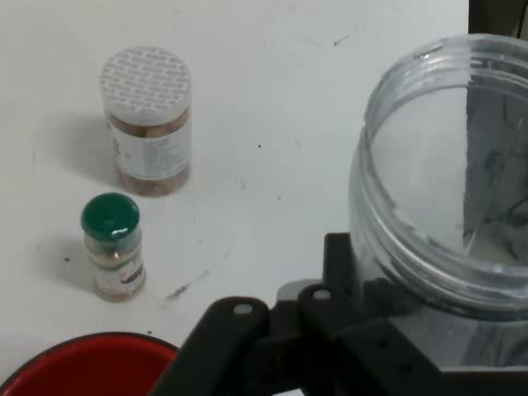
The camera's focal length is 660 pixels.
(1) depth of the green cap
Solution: About 0.445 meters from the camera.
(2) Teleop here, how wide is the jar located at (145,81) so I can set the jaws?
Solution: About 0.059 meters across.
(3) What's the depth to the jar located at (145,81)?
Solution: Estimated at 0.488 meters.
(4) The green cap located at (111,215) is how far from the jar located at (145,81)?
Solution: Looks like 0.107 meters.
